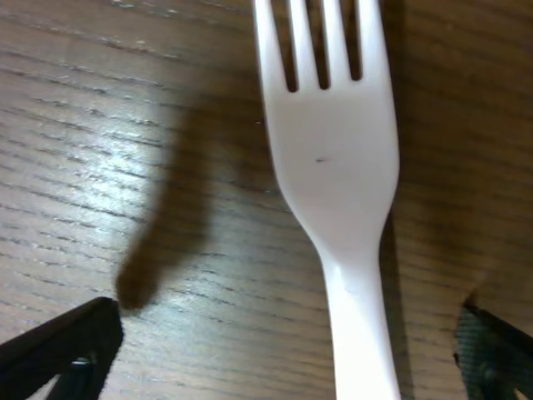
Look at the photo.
Prompt: Please give the horizontal and the vertical move that line up the jaws with the white fork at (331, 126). Roughly is fine.
Response: 10 millimetres to the right, then 53 millimetres up

Prompt: What's the range from the camera to the white fork? Roughly is fine.
Response: 75 millimetres

